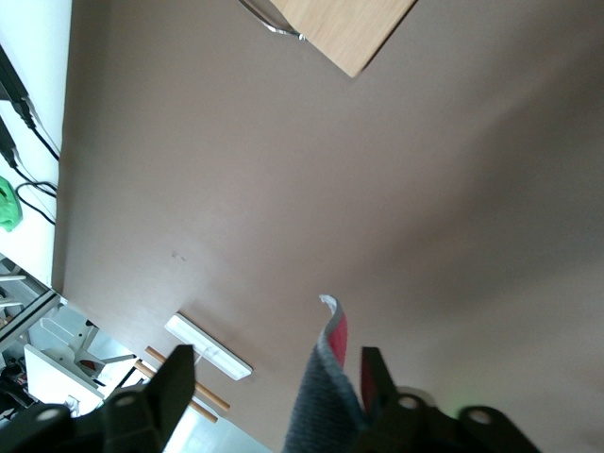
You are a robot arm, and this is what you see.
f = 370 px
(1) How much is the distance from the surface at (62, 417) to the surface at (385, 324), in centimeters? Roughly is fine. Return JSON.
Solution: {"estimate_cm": 54}
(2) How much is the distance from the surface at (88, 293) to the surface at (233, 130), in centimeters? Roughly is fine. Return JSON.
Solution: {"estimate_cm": 83}
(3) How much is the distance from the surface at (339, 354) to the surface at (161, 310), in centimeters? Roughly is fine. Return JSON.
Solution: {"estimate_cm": 83}
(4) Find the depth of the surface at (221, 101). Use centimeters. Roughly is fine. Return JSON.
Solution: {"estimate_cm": 45}
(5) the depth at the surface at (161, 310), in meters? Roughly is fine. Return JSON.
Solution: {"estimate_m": 0.91}
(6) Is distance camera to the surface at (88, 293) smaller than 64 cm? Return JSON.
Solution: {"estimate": false}
